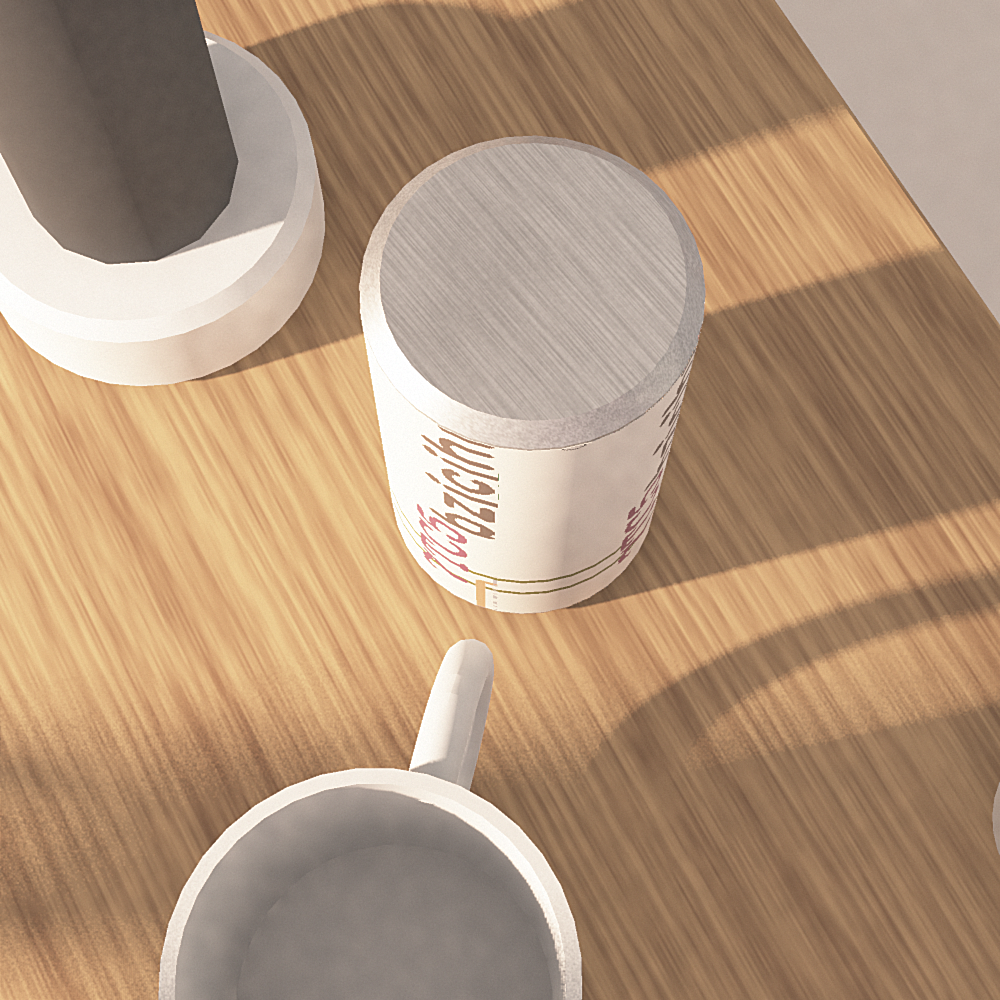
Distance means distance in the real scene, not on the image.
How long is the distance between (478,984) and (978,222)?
1231 mm

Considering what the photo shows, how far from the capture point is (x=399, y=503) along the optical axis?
1.350ft

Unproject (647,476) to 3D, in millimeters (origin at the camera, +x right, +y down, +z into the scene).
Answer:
(31, -5, 375)

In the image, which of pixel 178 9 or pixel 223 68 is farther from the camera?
pixel 223 68

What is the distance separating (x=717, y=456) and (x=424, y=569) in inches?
3.19

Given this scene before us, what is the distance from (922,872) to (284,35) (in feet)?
0.918

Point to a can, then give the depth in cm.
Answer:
(529, 364), 32.9 cm

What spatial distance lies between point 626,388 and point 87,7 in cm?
12.6

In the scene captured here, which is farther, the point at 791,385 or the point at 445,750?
the point at 791,385

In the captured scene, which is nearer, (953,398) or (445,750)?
(445,750)

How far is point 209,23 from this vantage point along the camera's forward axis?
19.51 inches

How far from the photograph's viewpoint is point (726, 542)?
446mm

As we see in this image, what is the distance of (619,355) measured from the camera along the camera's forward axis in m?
0.330

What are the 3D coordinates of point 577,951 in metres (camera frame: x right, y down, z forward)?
(0.014, 0.084, 0.330)

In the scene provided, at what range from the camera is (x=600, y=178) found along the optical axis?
0.342m

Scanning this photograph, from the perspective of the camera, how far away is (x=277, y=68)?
19.32 inches

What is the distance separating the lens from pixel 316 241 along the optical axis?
0.458m

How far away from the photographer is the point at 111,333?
429 millimetres
